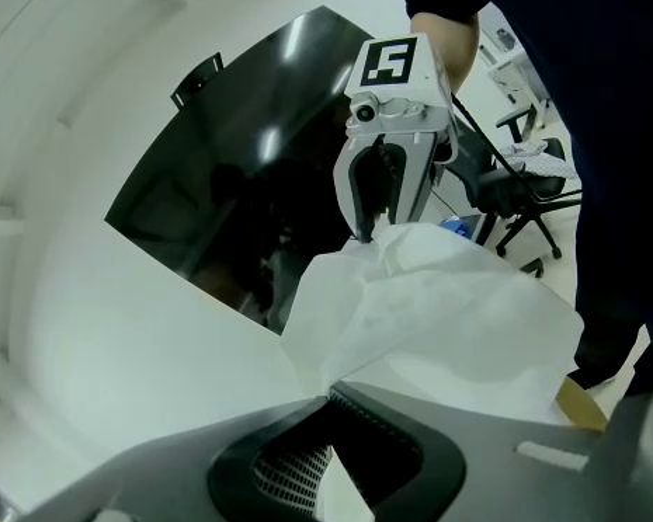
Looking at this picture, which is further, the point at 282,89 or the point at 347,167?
the point at 282,89

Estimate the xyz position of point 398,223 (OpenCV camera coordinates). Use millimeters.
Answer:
(55, -29, 160)

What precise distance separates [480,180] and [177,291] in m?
1.328

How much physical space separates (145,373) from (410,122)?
92.5 cm

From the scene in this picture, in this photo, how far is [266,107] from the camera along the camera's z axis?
576 millimetres

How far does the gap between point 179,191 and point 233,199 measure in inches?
6.67

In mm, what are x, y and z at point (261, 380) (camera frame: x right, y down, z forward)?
(-220, 402, 629)

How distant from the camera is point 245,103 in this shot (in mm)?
562

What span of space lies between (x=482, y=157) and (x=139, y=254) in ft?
5.719

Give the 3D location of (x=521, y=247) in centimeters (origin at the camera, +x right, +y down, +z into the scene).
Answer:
(125.7, -11.6, 108.6)

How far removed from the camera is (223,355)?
23.86 inches

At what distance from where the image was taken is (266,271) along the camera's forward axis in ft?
2.038

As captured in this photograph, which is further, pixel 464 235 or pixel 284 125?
pixel 464 235

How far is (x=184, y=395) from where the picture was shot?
1.811ft

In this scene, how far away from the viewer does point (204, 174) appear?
1.818 ft

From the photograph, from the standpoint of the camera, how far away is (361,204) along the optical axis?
0.185 metres

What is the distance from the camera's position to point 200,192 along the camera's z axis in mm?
556

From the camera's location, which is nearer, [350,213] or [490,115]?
[350,213]

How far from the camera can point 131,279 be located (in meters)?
0.547

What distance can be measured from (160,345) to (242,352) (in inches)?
10.90

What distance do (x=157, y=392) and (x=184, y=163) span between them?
2.471 feet

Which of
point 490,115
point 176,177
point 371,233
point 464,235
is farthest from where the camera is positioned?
point 490,115

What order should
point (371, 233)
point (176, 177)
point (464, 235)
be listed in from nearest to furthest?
point (371, 233)
point (176, 177)
point (464, 235)
